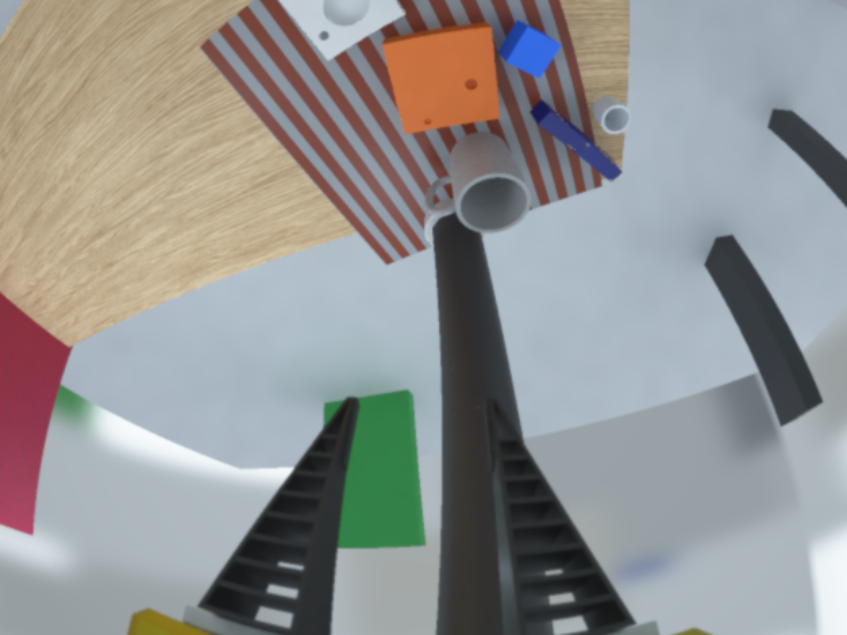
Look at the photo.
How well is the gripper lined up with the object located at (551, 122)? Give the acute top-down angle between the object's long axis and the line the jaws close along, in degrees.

33 deg

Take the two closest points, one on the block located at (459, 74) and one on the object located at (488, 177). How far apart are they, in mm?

26 millimeters

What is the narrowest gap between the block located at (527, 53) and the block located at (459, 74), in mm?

9 millimeters

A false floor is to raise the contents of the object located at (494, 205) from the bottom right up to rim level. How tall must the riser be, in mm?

93 millimeters

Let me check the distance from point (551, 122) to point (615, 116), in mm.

104 millimeters

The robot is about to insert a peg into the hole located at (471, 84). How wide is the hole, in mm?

13 millimeters

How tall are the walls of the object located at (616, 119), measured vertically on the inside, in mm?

29 millimeters

